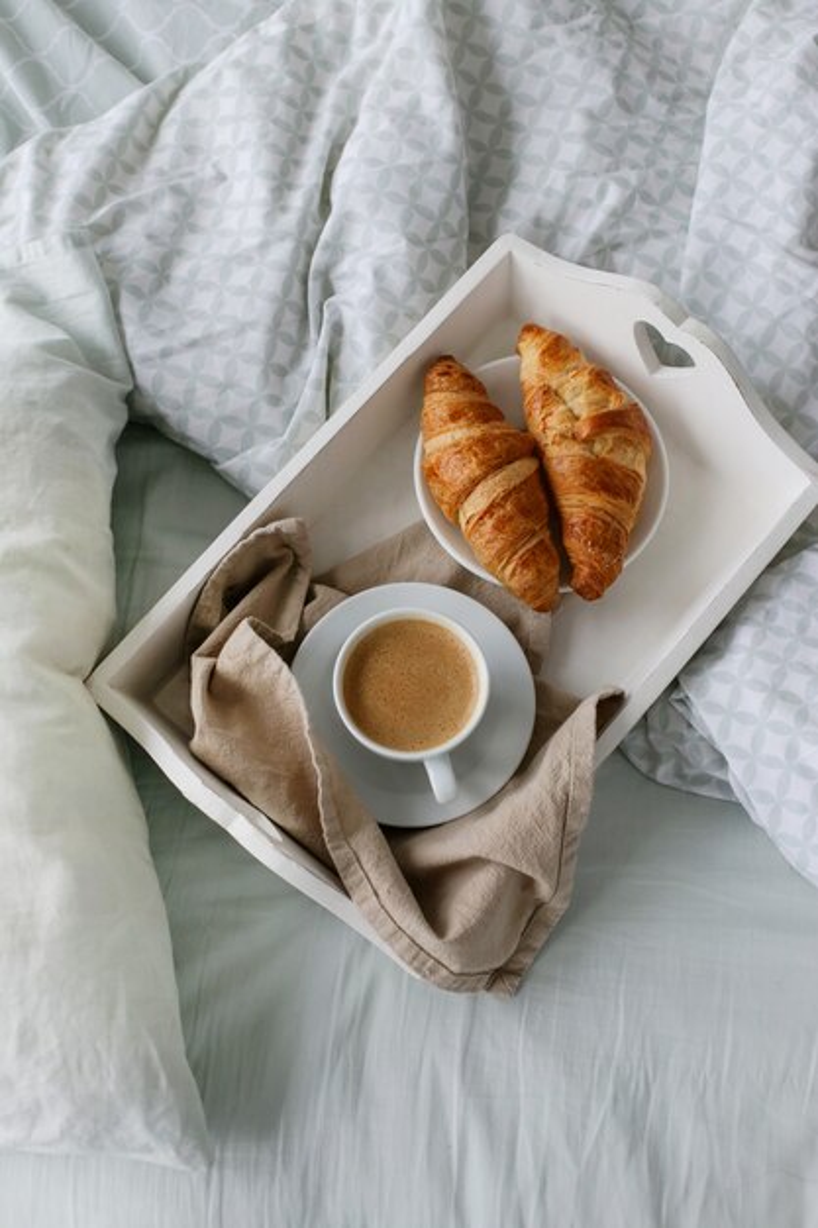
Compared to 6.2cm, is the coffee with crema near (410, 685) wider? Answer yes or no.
yes

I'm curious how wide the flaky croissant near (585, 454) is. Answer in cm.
6.5

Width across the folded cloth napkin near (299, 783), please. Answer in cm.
18.7

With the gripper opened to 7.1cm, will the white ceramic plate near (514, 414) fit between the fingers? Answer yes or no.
no

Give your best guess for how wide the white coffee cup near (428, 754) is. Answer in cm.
8.5

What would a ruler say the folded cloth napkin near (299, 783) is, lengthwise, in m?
0.286

